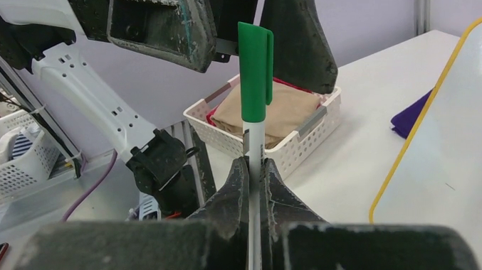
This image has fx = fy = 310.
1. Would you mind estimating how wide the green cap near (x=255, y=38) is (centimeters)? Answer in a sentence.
The estimated width of the green cap near (x=255, y=38) is 1.3 centimeters.
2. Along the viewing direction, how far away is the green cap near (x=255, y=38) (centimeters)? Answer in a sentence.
From where the picture was taken, the green cap near (x=255, y=38) is about 12.1 centimeters away.
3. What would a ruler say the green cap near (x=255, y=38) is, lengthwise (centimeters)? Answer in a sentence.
The real-world length of the green cap near (x=255, y=38) comes to approximately 4.0 centimeters.
